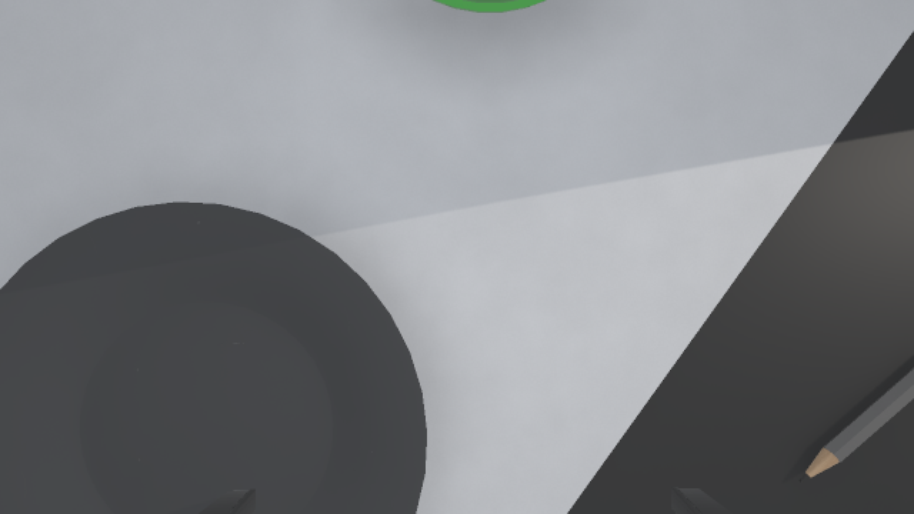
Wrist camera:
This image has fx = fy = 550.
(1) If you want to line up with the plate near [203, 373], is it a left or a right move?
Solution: left
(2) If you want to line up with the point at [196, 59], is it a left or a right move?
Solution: left
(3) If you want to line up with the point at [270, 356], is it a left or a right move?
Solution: left
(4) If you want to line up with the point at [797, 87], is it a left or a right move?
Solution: right
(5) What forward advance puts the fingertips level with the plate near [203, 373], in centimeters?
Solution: 9.6 centimeters
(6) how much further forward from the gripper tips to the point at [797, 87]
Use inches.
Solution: 4.0 inches
